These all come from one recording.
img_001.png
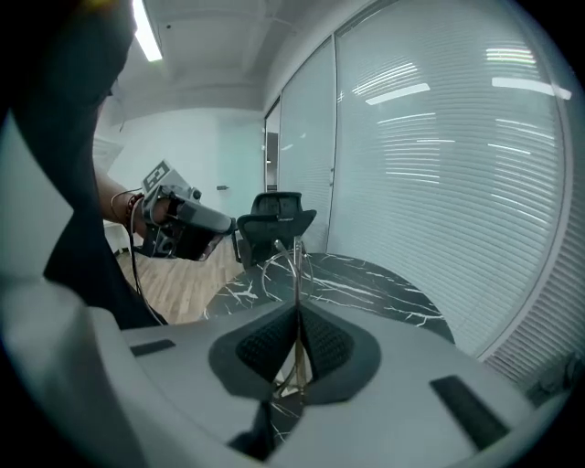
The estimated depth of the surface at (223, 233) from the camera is 174 mm.
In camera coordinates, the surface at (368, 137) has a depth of 577 mm.
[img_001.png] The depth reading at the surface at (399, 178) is 488 mm.
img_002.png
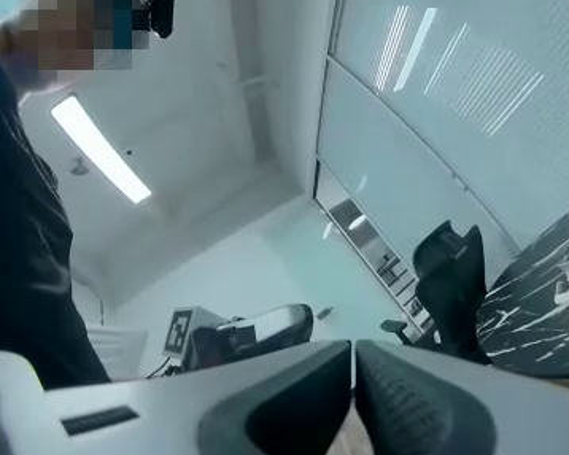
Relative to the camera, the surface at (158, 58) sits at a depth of 1925 mm.
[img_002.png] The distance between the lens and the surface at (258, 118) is 3104 mm.
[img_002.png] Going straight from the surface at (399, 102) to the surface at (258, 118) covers 2327 mm.
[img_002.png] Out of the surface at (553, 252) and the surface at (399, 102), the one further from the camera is the surface at (399, 102).
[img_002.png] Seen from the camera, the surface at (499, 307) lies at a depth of 494 mm.
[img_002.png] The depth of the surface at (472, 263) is 895 mm.
